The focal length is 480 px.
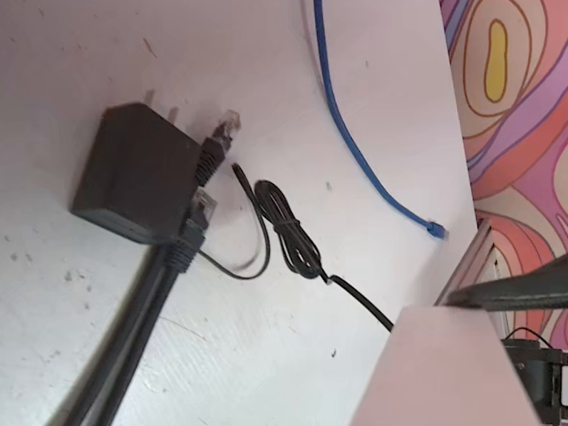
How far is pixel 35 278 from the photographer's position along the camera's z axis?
0.774ft

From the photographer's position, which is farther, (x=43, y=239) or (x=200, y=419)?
(x=200, y=419)

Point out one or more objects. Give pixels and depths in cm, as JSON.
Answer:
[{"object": "black adapter", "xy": [138, 173], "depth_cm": 24.4}]

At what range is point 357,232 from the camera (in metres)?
0.417

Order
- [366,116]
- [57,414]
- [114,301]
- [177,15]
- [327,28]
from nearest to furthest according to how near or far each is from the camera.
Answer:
[57,414] < [114,301] < [177,15] < [327,28] < [366,116]

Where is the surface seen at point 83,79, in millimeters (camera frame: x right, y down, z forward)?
(-81, -52, 261)

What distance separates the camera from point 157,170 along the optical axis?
0.252 m

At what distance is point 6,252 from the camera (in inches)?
9.04

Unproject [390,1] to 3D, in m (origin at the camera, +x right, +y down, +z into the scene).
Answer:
(0.107, -0.191, 0.489)

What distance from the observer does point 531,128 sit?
0.621 meters

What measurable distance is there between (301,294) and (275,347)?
43 mm

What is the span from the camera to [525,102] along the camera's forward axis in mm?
615

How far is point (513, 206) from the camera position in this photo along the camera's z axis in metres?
0.676

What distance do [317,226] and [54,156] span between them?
0.581 ft

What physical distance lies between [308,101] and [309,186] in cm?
5.8

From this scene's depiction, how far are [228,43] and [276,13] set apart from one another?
0.177ft

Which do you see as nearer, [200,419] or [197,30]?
[200,419]

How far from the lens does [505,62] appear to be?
24.23 inches
